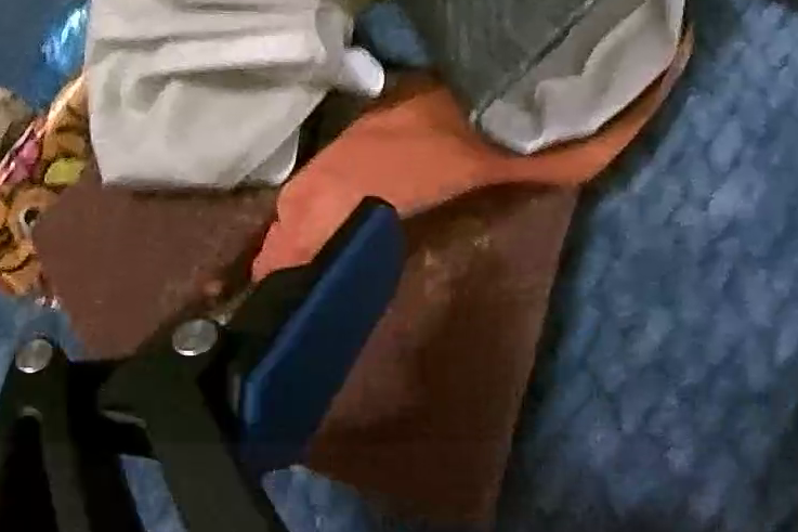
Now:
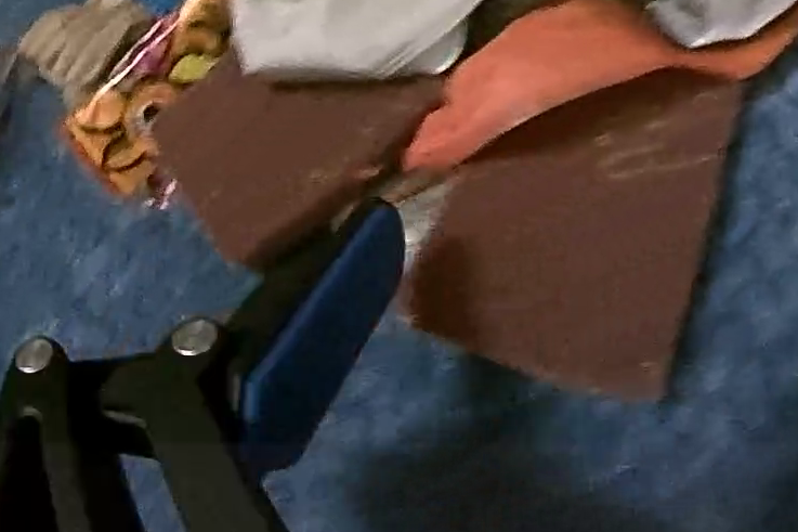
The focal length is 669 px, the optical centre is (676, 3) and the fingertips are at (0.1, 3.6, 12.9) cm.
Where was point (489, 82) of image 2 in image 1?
[314, 202]
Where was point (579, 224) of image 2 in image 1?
[409, 347]
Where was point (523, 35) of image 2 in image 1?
[353, 145]
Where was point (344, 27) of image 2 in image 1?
[186, 140]
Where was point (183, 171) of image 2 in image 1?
[61, 277]
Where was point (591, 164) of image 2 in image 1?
[418, 285]
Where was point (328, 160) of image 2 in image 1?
[181, 272]
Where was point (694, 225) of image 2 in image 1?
[524, 346]
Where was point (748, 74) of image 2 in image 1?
[585, 177]
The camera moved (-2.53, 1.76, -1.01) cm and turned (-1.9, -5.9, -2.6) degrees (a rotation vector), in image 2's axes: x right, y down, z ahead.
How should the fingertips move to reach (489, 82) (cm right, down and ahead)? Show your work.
Match in image 1: (314, 202)
Lens distortion: too large to triangulate
Depth by eye ~ 14.0 cm
Right of the camera = (x - centre x) * depth / focal length = (489 - 676) * 14.0 / 669 = -3.9 cm
Down from the camera = (y - centre y) * depth / focal length = (82 - 3) * 14.0 / 669 = 1.7 cm
From the fingertips = (right, down, depth) - fingertips = (-3.9, 1.7, 14.0) - (0.1, 3.6, 12.9) = (-4.0, -1.9, 1.1) cm
Between the fingers? no
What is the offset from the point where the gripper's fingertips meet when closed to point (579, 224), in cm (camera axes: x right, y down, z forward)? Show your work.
Match in image 1: (409, 347)
Lens distortion: too large to triangulate
Depth by eye ~ 13.3 cm
Right of the camera ~ -2.0 cm
Down from the camera ~ 4.6 cm
From the fingertips = (right, down, depth) - fingertips = (-2.0, 4.6, 13.3) - (0.1, 3.6, 12.9) = (-2.1, 1.0, 0.4) cm
Between the fingers? maybe
